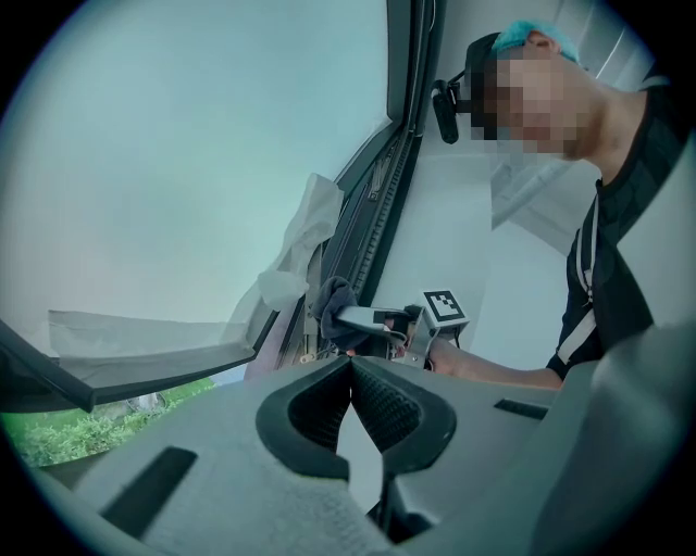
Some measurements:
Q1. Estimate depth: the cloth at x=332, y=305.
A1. 23.6 cm

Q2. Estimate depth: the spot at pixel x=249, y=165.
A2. 17.2 cm

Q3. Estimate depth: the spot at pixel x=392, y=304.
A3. 35.8 cm

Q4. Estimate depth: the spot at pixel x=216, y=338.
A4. 24.4 cm

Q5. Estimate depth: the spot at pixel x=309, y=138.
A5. 23.1 cm

